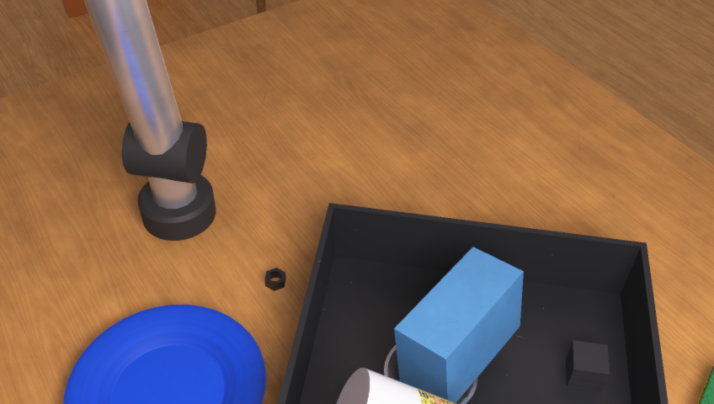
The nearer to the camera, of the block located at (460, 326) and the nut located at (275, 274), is the block.
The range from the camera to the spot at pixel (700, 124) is 84 in.
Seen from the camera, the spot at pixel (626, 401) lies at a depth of 27 in.
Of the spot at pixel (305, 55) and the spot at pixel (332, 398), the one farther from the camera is the spot at pixel (305, 55).
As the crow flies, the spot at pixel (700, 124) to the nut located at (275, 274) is 68 in.
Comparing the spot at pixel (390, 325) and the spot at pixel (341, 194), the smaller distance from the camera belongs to the spot at pixel (390, 325).
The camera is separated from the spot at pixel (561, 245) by 29 in.
